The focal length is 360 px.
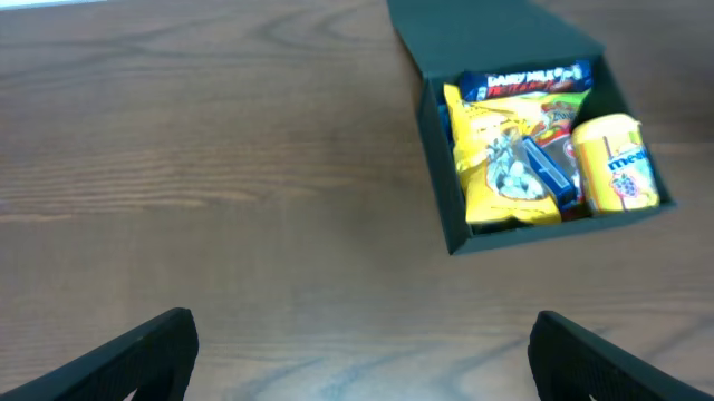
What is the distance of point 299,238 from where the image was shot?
0.41m

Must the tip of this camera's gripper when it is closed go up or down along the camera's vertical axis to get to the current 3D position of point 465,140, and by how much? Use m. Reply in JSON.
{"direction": "up", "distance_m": 0.094}

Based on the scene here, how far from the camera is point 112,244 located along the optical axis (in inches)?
16.29

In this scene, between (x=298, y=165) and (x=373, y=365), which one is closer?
(x=373, y=365)

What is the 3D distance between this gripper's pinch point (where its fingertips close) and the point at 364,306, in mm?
299

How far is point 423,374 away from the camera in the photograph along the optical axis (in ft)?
1.18

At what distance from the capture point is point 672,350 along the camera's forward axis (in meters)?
0.36

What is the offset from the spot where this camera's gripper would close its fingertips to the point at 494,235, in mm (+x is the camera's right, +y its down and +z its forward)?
(122, -3, 228)

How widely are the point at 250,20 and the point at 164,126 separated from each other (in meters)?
0.19

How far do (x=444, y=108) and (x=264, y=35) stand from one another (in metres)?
0.28

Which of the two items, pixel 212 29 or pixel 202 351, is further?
pixel 212 29

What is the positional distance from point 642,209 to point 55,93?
0.70 meters

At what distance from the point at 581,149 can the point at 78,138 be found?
58.8 cm

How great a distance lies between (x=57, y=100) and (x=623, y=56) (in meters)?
0.75

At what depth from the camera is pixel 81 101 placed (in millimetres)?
477

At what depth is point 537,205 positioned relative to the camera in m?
0.34

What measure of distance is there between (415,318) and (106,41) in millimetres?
560

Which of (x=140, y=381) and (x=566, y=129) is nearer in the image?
(x=140, y=381)

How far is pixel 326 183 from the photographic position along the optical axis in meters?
0.43

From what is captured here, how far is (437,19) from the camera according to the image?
0.50 m

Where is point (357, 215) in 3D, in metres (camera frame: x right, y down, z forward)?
(-0.003, 0.016, 0.415)

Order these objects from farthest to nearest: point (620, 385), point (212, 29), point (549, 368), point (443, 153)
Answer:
point (212, 29) → point (443, 153) → point (549, 368) → point (620, 385)

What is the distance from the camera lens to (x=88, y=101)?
1.564ft

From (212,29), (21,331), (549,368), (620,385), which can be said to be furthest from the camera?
(212,29)

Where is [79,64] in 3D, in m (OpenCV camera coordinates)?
(-0.389, -0.191, 0.498)

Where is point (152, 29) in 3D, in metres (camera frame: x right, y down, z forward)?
(-0.297, -0.246, 0.513)

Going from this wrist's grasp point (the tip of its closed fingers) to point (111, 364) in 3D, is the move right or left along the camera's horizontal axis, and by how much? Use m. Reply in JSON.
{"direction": "left", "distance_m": 0.045}
